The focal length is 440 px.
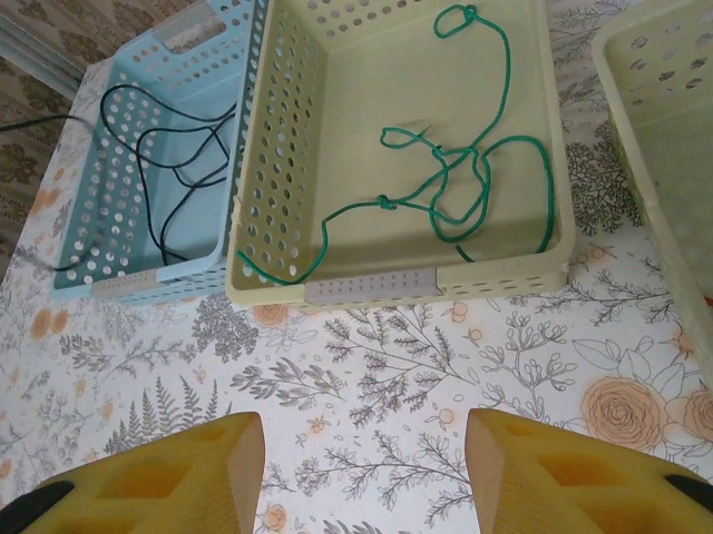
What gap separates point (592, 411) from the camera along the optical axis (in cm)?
23.8

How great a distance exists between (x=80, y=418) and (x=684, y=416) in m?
0.505

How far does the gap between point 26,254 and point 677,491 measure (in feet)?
2.465

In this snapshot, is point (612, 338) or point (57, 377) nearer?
point (612, 338)

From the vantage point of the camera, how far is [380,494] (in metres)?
0.276

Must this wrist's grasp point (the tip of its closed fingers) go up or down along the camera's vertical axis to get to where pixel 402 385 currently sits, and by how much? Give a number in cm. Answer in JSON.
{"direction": "down", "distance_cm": 4.4}

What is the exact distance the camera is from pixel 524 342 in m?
0.266

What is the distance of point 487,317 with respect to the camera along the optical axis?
28.1 centimetres

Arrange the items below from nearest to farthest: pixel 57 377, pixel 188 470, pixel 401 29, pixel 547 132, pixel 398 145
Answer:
pixel 188 470
pixel 547 132
pixel 398 145
pixel 401 29
pixel 57 377

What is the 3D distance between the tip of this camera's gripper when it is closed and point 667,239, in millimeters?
156

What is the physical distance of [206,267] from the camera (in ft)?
0.981

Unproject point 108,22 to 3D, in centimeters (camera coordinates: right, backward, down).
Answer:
(-37.6, -64.3, -36.5)

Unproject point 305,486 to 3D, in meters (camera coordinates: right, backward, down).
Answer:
(-0.038, -0.301, 0.154)

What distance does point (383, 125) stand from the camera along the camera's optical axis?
14.52 inches

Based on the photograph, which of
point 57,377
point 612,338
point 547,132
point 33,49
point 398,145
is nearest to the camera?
point 612,338

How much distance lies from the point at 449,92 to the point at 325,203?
134 mm

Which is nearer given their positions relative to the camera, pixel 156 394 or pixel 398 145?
pixel 398 145

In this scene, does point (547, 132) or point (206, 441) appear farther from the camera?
point (547, 132)

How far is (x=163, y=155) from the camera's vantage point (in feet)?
1.677

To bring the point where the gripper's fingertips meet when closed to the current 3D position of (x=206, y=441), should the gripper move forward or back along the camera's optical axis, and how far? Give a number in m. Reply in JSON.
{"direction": "back", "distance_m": 0.017}

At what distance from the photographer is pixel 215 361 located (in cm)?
37.8

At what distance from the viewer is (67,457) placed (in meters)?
0.426

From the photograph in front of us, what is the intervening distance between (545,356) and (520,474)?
0.213m

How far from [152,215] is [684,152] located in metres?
0.483

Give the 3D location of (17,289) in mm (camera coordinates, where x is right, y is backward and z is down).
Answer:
(-465, -584, 31)

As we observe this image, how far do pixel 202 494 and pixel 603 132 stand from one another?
1.025 feet

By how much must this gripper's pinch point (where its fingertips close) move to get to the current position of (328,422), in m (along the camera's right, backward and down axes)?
(-0.024, -0.216, 0.075)
